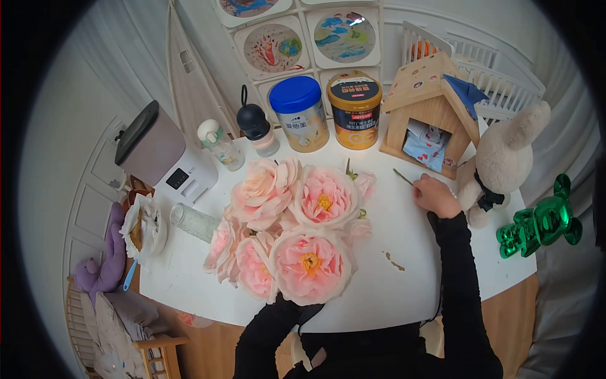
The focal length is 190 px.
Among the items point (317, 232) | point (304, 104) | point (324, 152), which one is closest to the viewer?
point (317, 232)

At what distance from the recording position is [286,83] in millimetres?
411

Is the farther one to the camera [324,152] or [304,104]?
[324,152]

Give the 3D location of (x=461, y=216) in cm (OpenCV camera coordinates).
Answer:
(26.9, 2.6, 28.0)

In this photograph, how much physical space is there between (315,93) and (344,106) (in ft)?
0.248

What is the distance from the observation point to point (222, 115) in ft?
4.583

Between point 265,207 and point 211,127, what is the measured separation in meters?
0.396

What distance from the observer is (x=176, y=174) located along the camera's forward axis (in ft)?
1.438

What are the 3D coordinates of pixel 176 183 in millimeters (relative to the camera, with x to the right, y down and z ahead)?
(-403, -54, 456)

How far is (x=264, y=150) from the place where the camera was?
55.5 centimetres

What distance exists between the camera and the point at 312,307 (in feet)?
1.131

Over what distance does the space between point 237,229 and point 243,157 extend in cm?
43.4

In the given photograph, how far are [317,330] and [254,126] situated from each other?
54.5 cm

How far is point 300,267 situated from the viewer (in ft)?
0.581

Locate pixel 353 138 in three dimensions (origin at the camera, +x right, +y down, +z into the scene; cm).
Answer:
(10.1, -16.7, 48.1)

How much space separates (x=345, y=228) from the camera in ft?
0.556

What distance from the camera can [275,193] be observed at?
177 mm

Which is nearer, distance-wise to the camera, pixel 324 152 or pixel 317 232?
pixel 317 232

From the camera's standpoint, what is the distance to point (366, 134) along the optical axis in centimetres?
46.9

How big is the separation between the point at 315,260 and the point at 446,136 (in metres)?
0.471

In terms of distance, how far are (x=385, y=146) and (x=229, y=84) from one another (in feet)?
5.023

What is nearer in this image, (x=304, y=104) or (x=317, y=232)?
(x=317, y=232)

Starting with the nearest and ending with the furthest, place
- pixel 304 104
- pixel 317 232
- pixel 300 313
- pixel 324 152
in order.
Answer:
pixel 317 232
pixel 300 313
pixel 304 104
pixel 324 152
